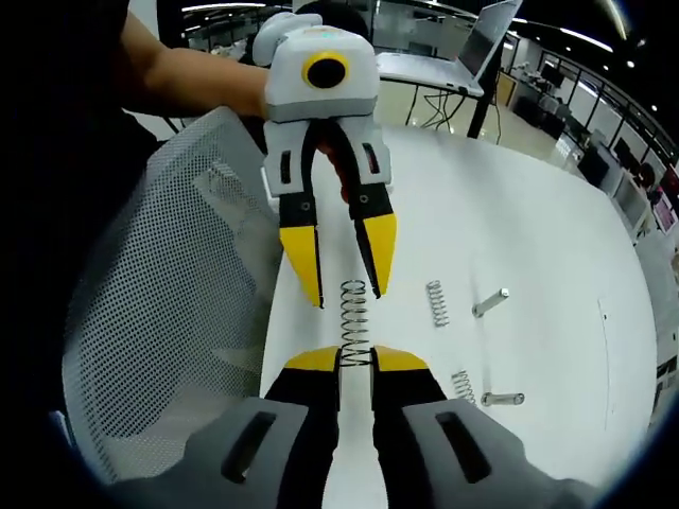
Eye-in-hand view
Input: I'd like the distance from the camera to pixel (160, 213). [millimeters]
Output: The depth is 149 millimeters.
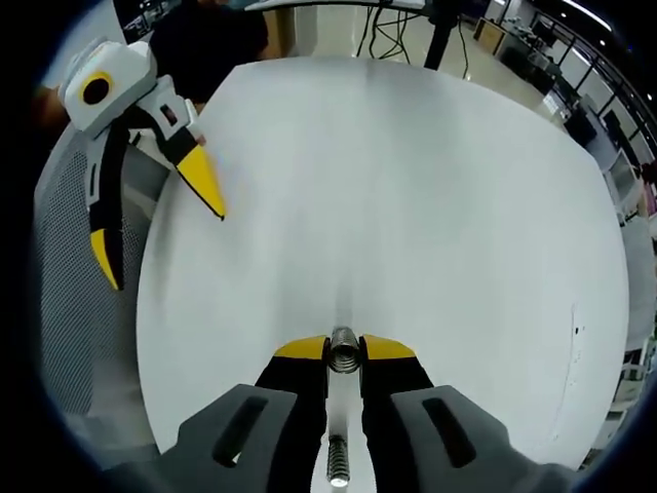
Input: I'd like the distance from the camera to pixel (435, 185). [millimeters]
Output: The depth is 204 millimeters.
